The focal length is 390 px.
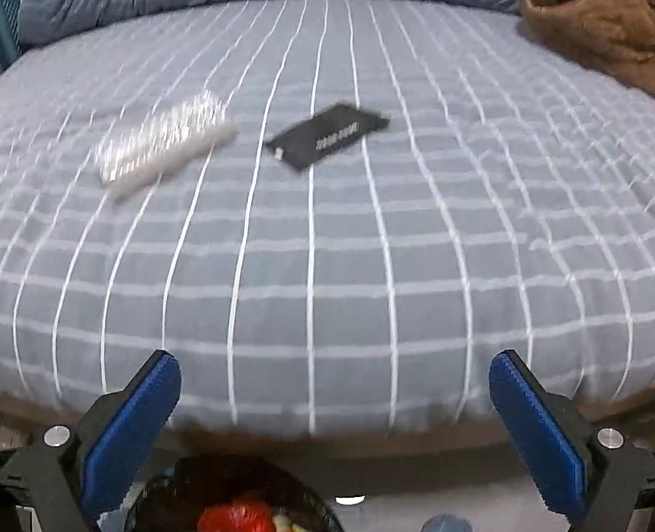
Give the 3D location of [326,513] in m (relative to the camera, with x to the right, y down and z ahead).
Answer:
(-0.003, 0.280, 0.370)

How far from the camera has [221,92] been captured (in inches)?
16.86

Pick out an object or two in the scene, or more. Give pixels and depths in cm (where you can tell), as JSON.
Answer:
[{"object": "flat black packet", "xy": [329, 137], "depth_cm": 35.3}, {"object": "orange wrapper", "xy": [242, 527], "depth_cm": 45.0}, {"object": "clear crinkled plastic wrapper", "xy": [164, 143]}]

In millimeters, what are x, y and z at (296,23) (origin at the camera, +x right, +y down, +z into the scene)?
(-65, -473, 645)

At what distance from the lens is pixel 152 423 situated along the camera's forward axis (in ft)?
0.292

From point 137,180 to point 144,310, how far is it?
0.492ft

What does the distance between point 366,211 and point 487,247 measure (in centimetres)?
9.2

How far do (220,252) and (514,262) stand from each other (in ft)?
0.677

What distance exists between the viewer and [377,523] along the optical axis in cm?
54.9

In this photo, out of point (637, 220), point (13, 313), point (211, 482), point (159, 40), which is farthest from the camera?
point (159, 40)

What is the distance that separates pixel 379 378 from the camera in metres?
0.220

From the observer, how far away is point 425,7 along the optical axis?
0.737 metres

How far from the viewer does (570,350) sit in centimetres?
22.4

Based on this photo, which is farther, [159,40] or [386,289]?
[159,40]

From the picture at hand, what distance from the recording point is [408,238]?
0.847 ft

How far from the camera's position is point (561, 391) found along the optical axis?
229mm

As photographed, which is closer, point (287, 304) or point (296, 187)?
point (287, 304)

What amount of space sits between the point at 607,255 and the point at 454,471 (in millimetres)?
511
